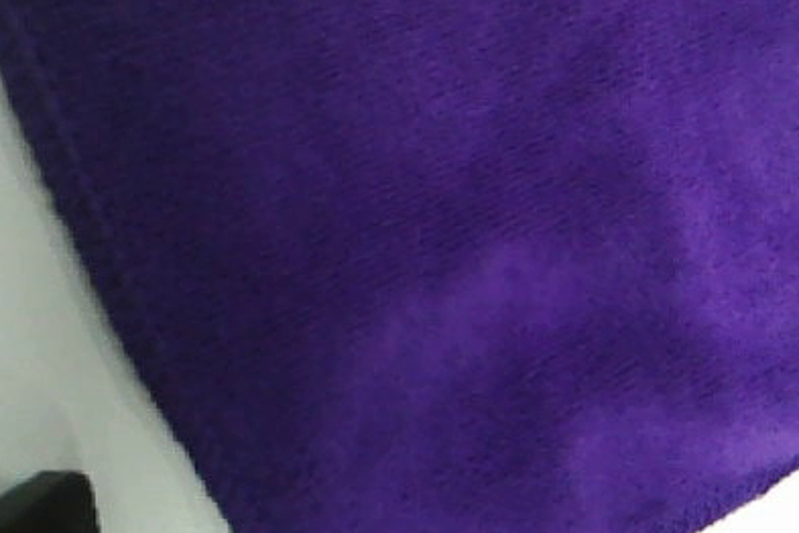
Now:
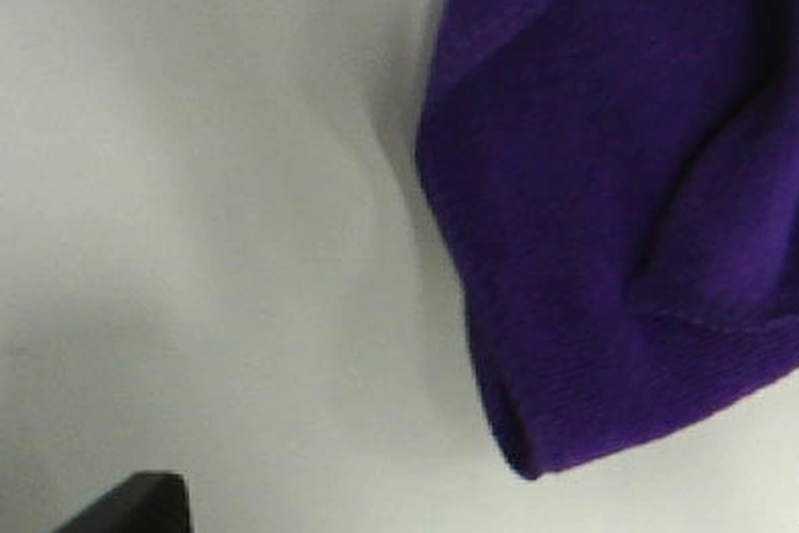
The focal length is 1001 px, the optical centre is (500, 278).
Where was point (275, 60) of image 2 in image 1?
out of view
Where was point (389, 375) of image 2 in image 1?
out of view
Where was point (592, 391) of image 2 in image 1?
out of view
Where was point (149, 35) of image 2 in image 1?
out of view
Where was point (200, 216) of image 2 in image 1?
out of view
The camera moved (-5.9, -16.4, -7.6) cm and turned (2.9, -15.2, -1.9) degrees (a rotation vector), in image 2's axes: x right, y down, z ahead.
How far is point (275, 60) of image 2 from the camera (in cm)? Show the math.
In image 1: out of view, so can't triangulate
Depth ≈ 17.5 cm
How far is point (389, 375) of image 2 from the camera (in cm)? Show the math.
In image 1: out of view, so can't triangulate
Depth ≈ 18.1 cm
